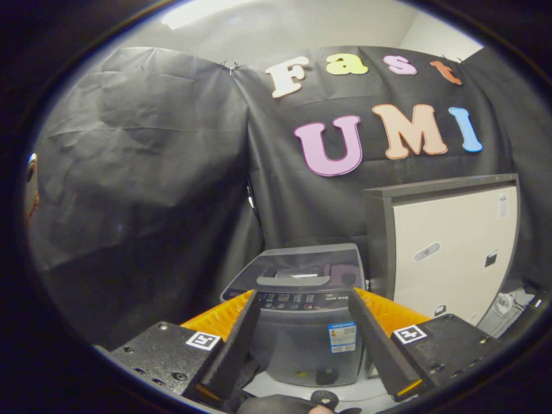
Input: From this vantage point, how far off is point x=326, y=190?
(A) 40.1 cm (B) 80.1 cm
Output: (A) 40.1 cm
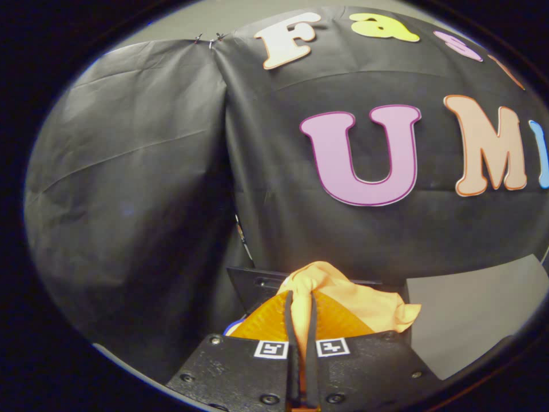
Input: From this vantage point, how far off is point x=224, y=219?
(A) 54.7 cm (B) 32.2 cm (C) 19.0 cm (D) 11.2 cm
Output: (A) 54.7 cm
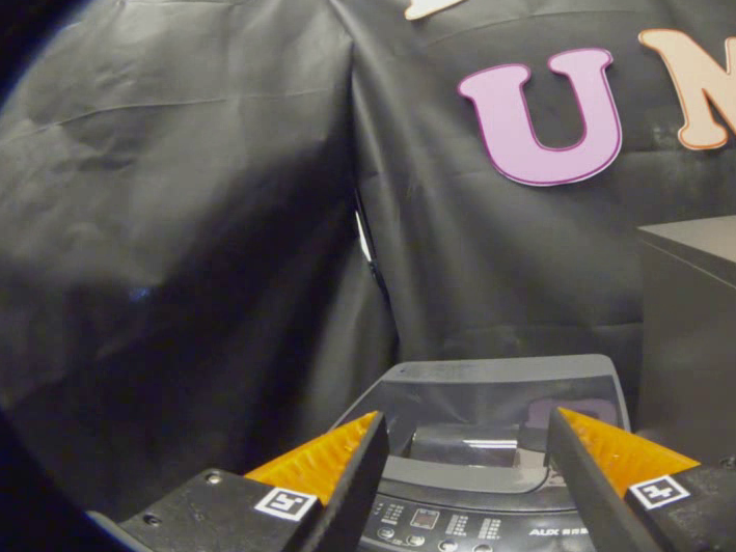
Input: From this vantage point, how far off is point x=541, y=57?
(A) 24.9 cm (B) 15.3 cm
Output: (A) 24.9 cm
